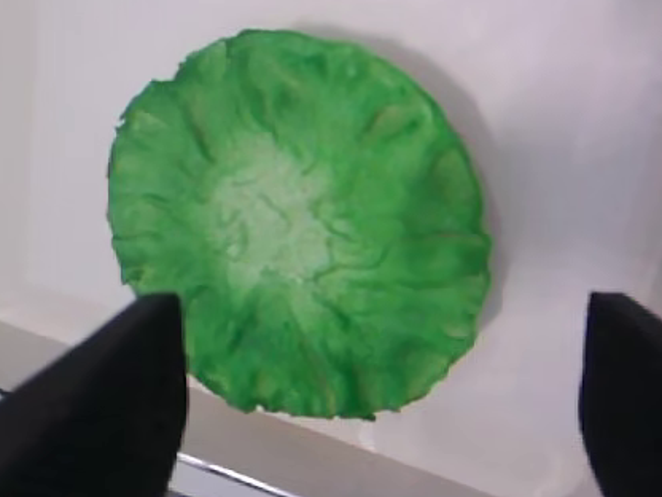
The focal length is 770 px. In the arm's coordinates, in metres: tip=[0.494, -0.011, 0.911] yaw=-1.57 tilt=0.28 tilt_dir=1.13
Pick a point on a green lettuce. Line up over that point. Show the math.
Green lettuce: pixel (293, 188)
Where the gripper would land: (470, 184)
Offset right in the image ≈ -0.050 m
Offset up in the image ≈ -0.003 m
Image right, in the arm's axes = (cos(yaw), sin(yaw)) = (cos(-1.57), sin(-1.57)) = (0.001, -1.000)
Image up, in the arm's axes = (-sin(yaw), cos(yaw)) = (1.000, 0.001)
Move = offset right × image right + offset up × image up = -0.050 × (0.001, -1.000) + (-0.003) × (1.000, 0.001) = (-0.003, 0.050) m
Goal = tip + move = (0.494, -0.011) + (-0.003, 0.050) = (0.491, 0.039) m
Distance to move = √((-0.003)² + 0.050²) = 0.050 m
Lined up already (within 0.02 m)? 0.050 ≥ 0.02, so no
